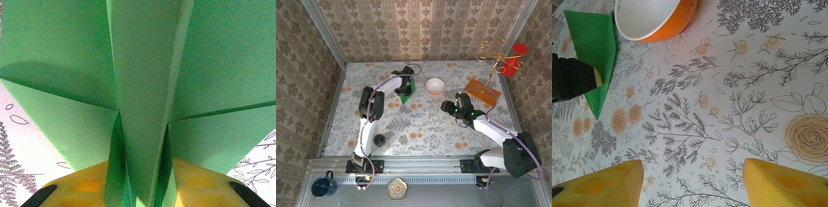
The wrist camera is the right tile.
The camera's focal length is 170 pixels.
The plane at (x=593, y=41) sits 315 millimeters from the gripper's fingertips.
